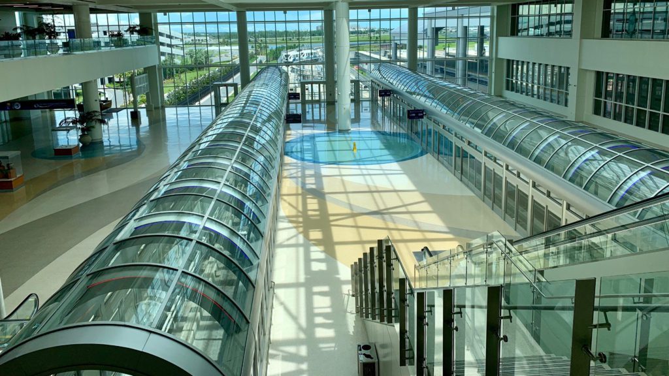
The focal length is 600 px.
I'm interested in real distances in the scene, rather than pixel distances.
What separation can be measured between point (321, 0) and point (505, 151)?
18393 millimetres

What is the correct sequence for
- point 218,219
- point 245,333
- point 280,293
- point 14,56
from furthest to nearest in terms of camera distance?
point 14,56 > point 280,293 > point 218,219 > point 245,333

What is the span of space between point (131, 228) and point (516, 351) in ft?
12.4

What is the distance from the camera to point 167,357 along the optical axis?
3.48 metres

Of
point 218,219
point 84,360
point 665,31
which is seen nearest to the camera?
point 84,360

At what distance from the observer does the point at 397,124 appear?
30.8 metres

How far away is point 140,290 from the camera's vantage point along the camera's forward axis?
4.35m

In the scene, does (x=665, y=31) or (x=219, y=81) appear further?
(x=219, y=81)

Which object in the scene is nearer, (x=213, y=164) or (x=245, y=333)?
(x=245, y=333)

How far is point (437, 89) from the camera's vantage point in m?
25.4

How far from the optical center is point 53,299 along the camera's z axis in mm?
4543

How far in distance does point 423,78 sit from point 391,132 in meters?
3.35

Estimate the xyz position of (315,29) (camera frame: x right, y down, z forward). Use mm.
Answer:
(-1368, -11292, 42281)

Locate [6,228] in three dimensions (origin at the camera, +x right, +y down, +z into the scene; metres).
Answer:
(-8.36, 1.03, 15.20)

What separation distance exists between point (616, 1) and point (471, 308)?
24.0 metres

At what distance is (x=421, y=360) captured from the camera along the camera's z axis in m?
6.78

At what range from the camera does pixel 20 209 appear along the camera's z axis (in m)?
16.8

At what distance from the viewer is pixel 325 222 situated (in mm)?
15562

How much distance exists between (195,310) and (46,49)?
60.3ft

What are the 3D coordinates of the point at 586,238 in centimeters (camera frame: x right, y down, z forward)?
(333, 67, 788)

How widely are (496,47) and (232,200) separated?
112ft

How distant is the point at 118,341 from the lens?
3.42 meters

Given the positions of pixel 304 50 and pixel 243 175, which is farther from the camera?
pixel 304 50
